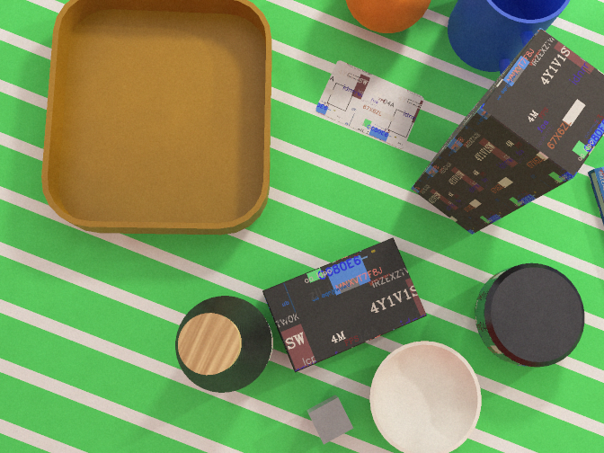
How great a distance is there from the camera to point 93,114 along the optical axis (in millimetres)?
582

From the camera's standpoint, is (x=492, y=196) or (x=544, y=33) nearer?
(x=544, y=33)

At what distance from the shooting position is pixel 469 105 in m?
0.600

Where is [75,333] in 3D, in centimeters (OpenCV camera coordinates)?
(-18.5, 8.8, 55.3)

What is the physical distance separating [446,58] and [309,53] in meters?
0.126

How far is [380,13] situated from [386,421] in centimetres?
33.8

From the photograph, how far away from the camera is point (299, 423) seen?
0.546 metres

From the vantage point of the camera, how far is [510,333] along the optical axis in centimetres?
53.0

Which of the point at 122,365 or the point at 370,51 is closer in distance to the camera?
the point at 122,365

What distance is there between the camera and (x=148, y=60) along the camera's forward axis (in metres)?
0.592

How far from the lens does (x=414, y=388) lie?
550 mm

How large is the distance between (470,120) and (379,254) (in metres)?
0.169

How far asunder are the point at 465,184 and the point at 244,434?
0.267 metres

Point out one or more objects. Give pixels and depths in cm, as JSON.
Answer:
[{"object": "block", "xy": [330, 419], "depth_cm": 52.2}, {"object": "bowl", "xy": [425, 398], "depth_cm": 54.9}, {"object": "card", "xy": [369, 104], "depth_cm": 59.5}, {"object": "box", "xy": [343, 304], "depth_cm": 53.3}]

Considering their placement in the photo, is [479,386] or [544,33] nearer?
[544,33]

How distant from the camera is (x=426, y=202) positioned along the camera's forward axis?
1.911 feet

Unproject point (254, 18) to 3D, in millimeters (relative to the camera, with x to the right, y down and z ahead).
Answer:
(-41, -183, 587)

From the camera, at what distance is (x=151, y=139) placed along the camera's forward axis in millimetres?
580
